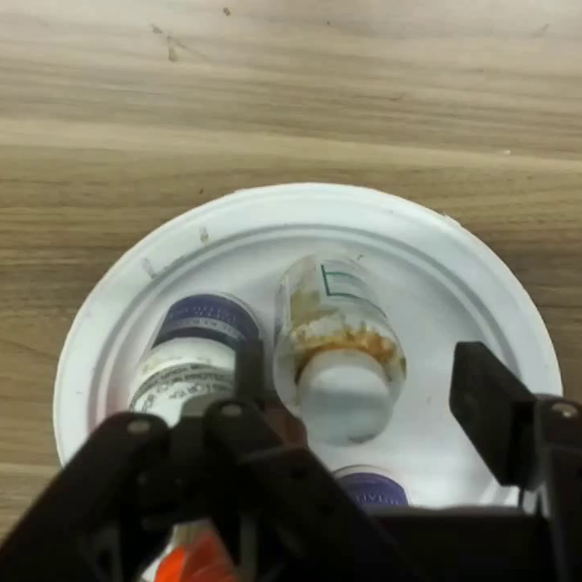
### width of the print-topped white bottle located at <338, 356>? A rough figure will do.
4cm.

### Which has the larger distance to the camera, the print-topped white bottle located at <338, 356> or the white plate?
The white plate.

